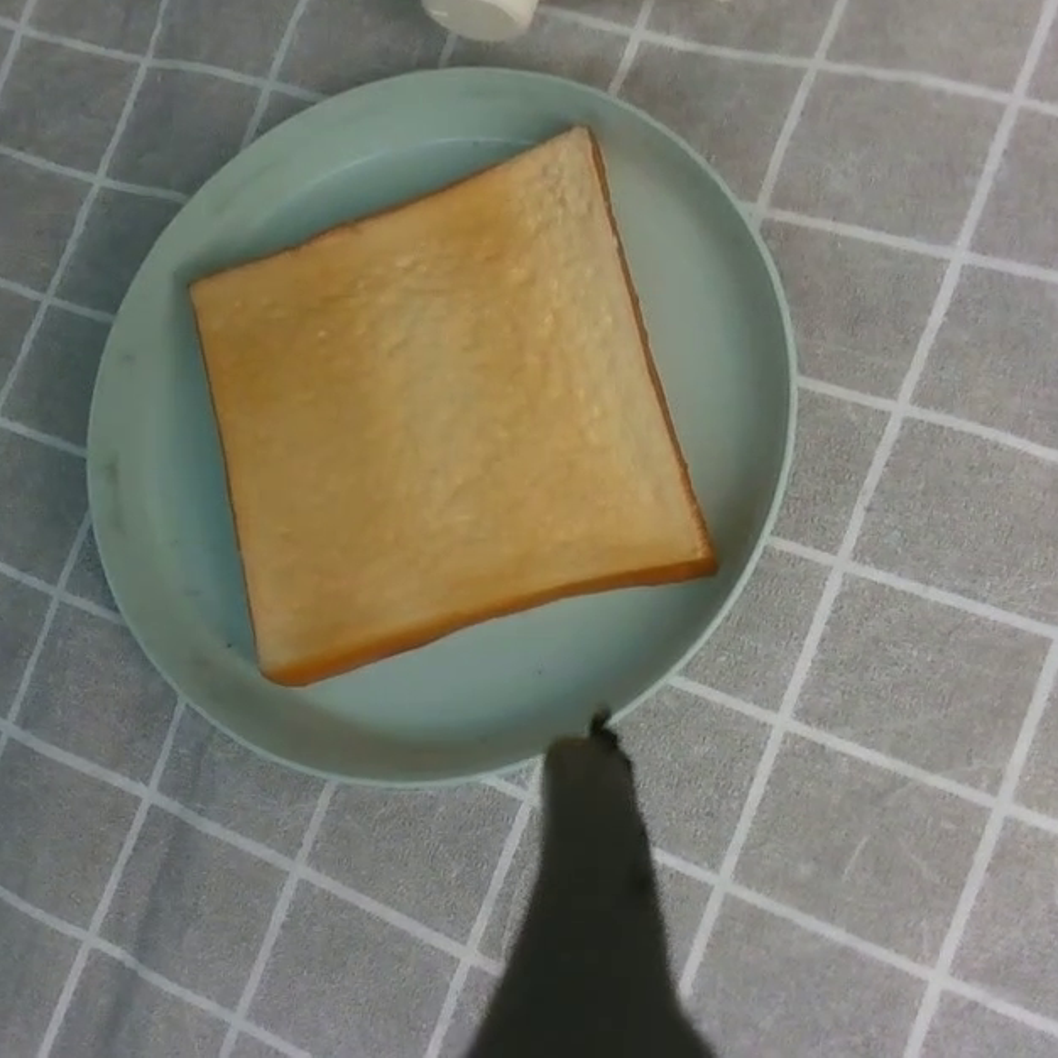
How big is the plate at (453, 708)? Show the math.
True span ≈ 18.8 cm
Opposite edges: (116, 600), (761, 247)
Span in the image = √((761 - 116)² + (600 - 247)²) = 735 px
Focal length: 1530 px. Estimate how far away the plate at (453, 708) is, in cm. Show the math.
Distance = focal length × true span / span in the image = 1530 × 18.8 / 735 = 39.1 cm
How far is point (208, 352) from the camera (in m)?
0.412
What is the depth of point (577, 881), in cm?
9.4
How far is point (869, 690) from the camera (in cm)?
34.9
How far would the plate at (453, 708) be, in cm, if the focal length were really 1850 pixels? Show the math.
Distance = focal length × true span / span in the image = 1850 × 18.8 / 735 = 47.3 cm
